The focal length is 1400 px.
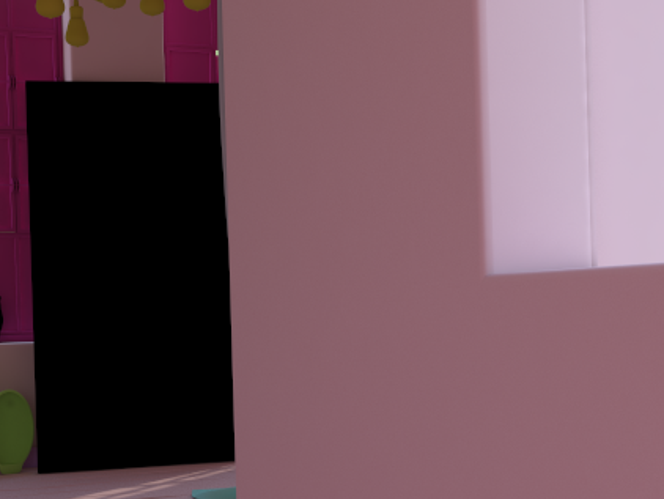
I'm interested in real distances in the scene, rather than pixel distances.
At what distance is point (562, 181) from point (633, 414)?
63 centimetres

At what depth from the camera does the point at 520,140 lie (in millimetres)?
2547

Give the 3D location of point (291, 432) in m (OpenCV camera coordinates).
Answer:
(-0.10, 0.44, 3.39)

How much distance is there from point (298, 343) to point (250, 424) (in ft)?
1.35

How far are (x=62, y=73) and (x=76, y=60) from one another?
21 cm

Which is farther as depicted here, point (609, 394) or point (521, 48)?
point (521, 48)

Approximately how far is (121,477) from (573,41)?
5.25 m

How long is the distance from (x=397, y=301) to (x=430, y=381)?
21 cm

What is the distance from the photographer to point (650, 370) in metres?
2.04

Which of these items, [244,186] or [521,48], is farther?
[244,186]

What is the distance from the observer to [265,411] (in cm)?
356

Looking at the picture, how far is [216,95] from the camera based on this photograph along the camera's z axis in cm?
836

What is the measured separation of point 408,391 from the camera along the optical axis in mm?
2793

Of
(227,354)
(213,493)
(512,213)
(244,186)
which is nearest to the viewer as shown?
(512,213)

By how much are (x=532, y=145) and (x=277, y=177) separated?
1031 millimetres

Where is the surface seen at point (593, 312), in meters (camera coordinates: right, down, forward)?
(0.41, 0.10, 2.18)

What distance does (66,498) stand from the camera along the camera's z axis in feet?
21.8

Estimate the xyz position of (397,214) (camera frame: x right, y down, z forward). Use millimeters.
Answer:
(133, -70, 2834)

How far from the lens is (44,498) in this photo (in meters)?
6.68

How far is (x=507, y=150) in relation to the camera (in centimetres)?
254

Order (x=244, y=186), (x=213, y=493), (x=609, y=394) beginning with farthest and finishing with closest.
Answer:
(x=213, y=493)
(x=244, y=186)
(x=609, y=394)

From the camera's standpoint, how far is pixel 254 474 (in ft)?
12.0

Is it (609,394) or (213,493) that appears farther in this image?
(213,493)
